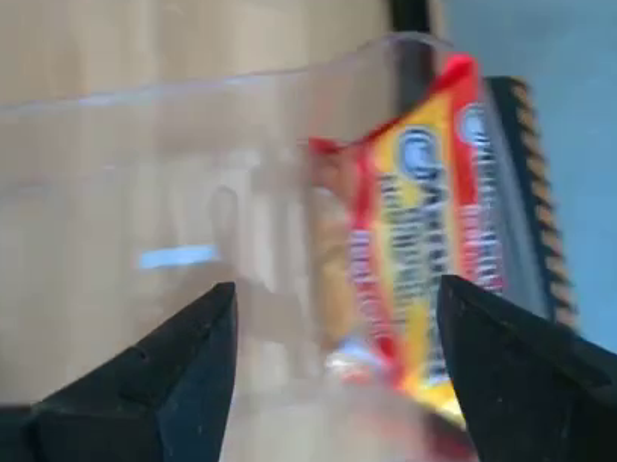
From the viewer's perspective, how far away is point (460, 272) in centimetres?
18.4

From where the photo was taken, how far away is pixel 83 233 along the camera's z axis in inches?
10.20

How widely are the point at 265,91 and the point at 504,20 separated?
1.293 metres

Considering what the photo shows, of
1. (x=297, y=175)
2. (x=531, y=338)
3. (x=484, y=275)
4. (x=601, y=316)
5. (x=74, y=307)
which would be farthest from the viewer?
(x=601, y=316)

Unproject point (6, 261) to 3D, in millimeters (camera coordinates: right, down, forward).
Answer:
(-160, 16, 249)

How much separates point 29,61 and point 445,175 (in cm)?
23.2

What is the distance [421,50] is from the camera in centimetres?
30.5

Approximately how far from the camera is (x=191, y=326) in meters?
0.080

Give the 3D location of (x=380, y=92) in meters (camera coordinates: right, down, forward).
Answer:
(0.044, -0.085, 0.304)

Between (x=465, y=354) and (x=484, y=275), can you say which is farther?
(x=484, y=275)

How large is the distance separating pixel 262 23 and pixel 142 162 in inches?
4.36

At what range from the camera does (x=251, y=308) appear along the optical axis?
27.3 centimetres

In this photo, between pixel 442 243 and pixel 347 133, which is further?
pixel 347 133

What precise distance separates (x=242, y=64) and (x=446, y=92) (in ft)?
0.460

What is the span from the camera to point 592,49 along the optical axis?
1.392 m

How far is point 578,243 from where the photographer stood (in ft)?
4.325

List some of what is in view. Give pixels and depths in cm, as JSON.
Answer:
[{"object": "red packet", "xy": [421, 242], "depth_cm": 19.1}]

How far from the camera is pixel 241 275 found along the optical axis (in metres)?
0.274
